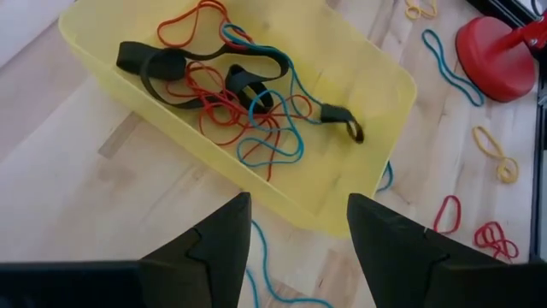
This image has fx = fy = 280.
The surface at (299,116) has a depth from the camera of 11.4 inches.
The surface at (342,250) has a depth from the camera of 10.6 inches.
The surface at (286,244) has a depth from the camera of 9.9 inches.
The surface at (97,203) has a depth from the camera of 8.3 inches.
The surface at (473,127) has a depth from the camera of 15.6 inches.
